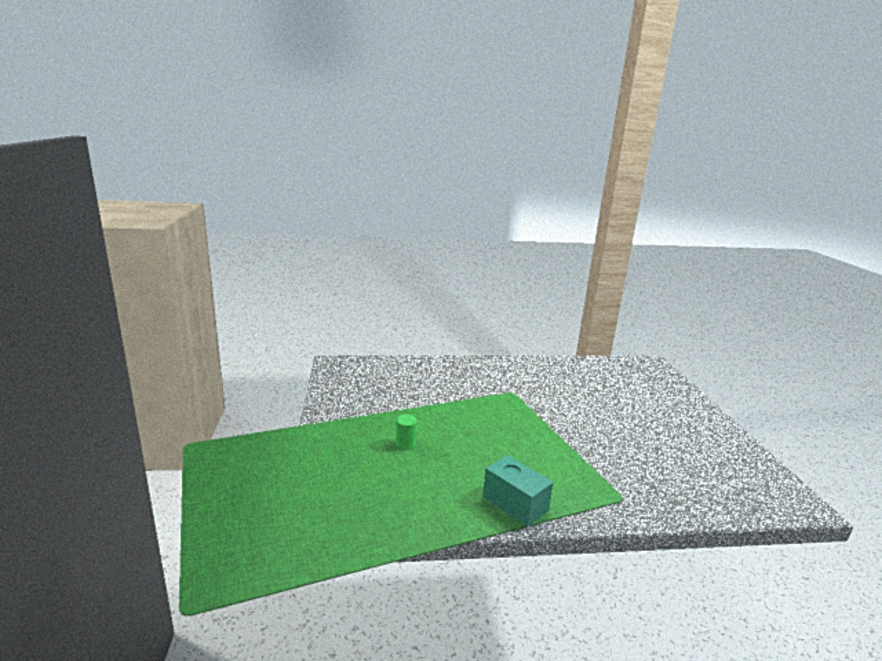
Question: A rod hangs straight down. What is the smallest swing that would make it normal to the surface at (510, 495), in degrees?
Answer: about 90°

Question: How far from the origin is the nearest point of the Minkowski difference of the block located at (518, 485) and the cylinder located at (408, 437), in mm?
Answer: about 137 millimeters

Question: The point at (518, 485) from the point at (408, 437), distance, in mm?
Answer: about 190 millimeters

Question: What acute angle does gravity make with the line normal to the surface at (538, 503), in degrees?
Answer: about 89°

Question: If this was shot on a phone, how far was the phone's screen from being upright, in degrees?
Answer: about 22°

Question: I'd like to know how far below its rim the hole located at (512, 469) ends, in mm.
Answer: about 4 millimeters

